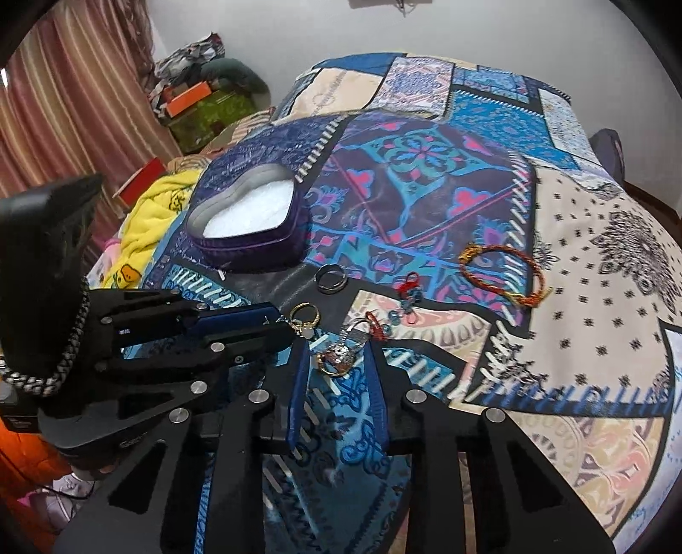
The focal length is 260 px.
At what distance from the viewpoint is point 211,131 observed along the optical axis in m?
1.251

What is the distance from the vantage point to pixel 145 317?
0.119 m

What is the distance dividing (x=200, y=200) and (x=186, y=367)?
23.0 centimetres

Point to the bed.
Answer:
(576, 264)

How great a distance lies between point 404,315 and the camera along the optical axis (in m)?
0.144

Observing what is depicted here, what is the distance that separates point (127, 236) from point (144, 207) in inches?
2.87

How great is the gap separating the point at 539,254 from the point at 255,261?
0.209 metres

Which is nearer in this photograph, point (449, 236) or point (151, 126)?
point (449, 236)

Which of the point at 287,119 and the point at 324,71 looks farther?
the point at 324,71

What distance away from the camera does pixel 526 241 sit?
0.511 feet

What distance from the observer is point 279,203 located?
0.193 meters

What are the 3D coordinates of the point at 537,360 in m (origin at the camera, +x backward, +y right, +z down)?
(-0.105, 0.109, 0.042)

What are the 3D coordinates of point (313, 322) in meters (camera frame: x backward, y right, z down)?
(-0.155, -0.011, 0.024)

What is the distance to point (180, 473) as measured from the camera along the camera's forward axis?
0.044 metres

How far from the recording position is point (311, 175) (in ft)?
0.780

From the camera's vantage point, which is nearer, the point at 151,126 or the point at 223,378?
the point at 223,378

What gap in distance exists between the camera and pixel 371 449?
3.95 inches

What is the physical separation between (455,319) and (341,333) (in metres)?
0.065

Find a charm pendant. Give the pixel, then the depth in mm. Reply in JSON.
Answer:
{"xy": [341, 354], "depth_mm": 138}
